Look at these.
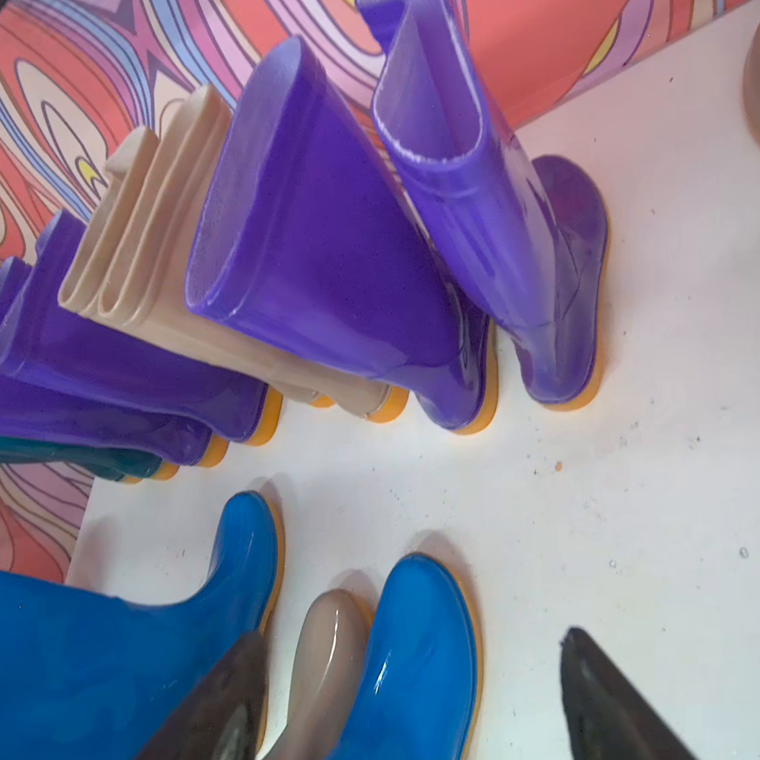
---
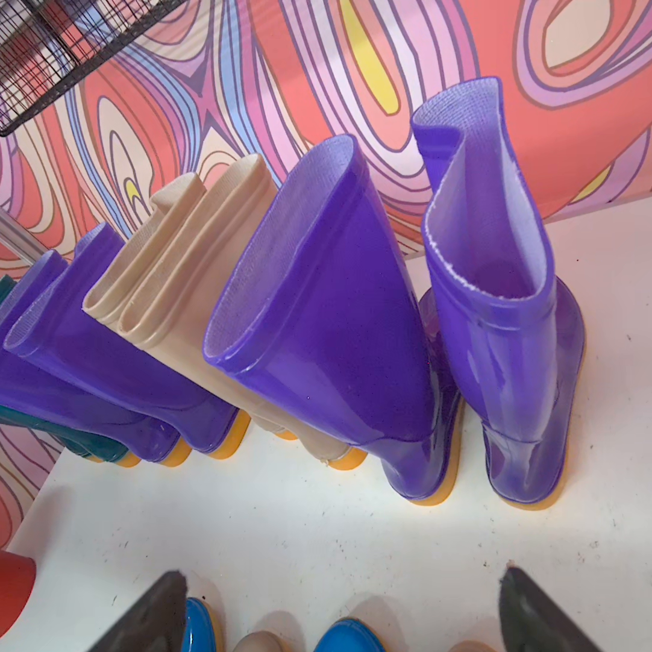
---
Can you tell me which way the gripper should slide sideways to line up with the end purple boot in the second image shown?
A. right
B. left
A
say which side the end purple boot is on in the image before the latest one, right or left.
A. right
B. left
B
